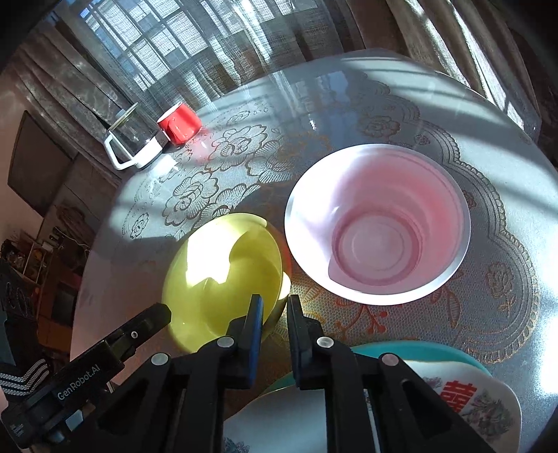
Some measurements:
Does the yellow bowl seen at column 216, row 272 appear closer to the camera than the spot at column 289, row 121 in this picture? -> yes
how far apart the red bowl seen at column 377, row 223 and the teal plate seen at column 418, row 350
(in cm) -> 10.5
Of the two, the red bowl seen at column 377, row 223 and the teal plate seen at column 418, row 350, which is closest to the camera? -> teal plate
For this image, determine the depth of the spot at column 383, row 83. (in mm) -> 269
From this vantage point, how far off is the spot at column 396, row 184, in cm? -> 13.2
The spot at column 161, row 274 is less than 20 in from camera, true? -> yes
